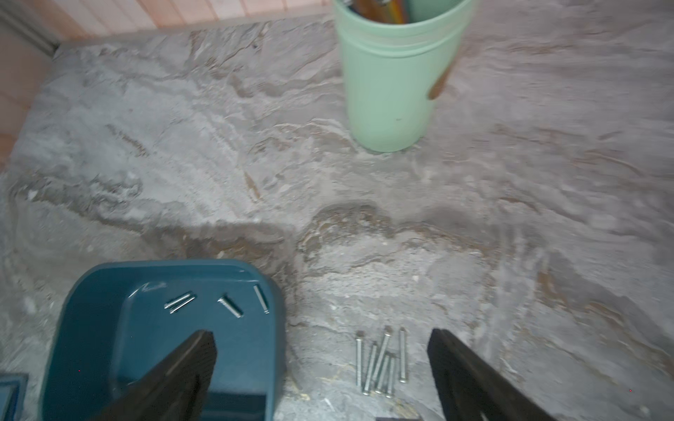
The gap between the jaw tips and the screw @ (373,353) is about 0.18 m.
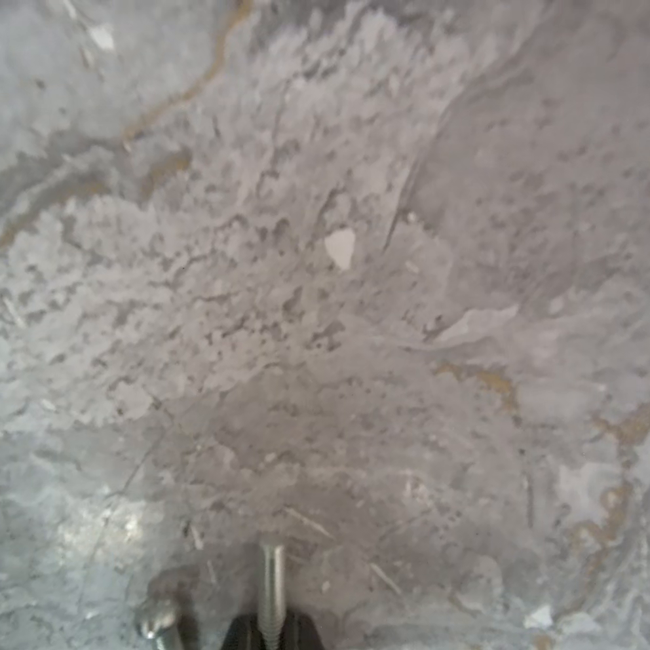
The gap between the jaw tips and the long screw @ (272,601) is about 0.01 m.
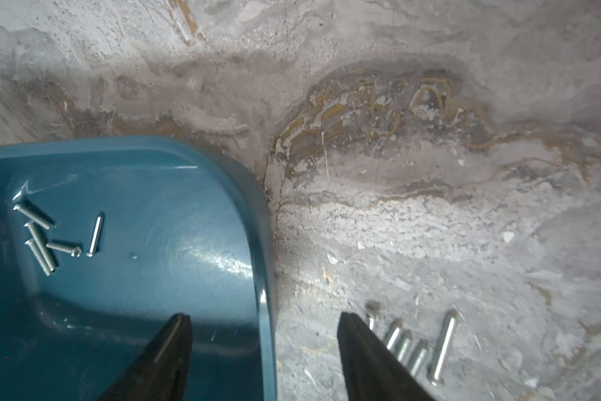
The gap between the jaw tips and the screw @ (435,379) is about 0.14 m.
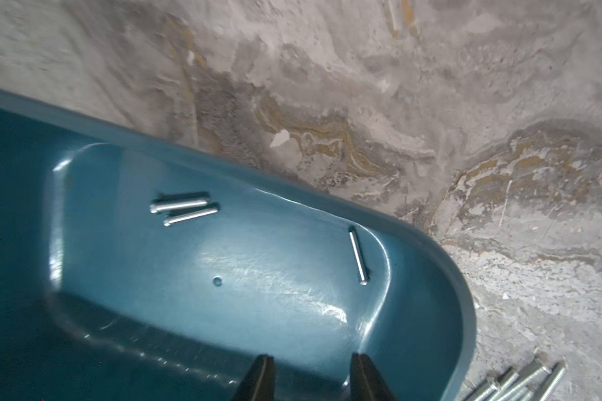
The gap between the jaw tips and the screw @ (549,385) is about 0.19 m.
